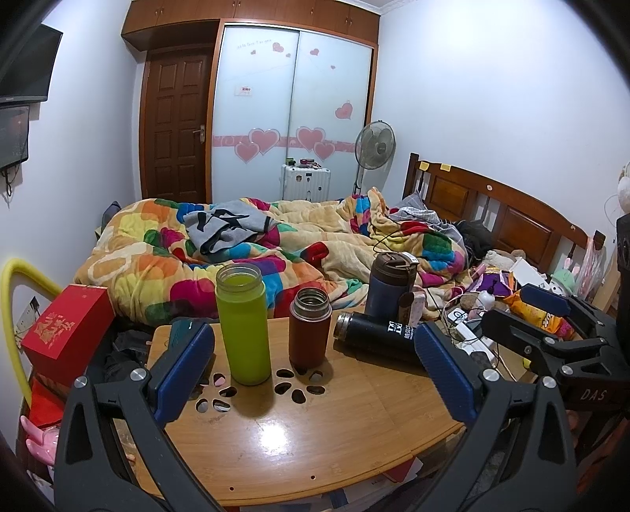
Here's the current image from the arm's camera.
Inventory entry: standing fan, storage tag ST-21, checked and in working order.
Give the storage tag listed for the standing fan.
ST-21
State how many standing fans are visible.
One fan
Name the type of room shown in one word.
Bedroom
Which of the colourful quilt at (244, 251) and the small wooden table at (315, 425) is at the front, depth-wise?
small wooden table
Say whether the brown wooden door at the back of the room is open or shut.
Shut
